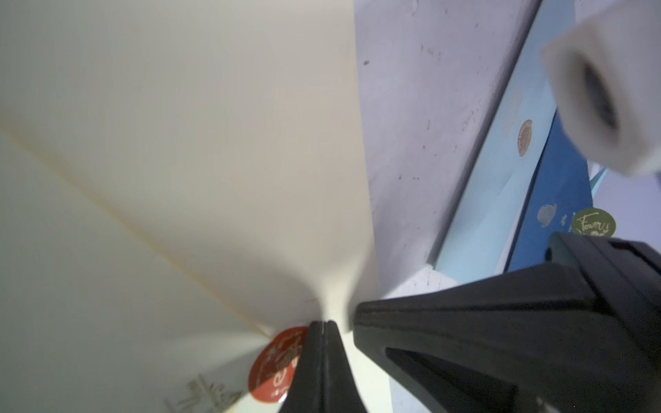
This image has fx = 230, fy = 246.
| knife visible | no |
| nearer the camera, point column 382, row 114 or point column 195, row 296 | point column 195, row 296 |
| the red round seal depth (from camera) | 3.6 inches |
